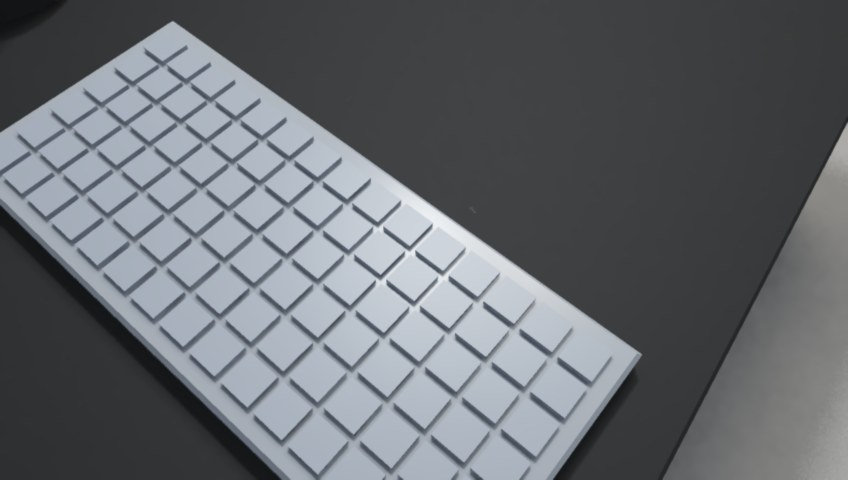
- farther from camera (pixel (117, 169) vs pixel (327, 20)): pixel (327, 20)
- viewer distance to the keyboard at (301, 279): 28.4 centimeters
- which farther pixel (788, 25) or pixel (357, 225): pixel (788, 25)
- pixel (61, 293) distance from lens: 29.8 centimeters
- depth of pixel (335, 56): 37.6 centimeters
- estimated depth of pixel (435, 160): 34.0 centimeters
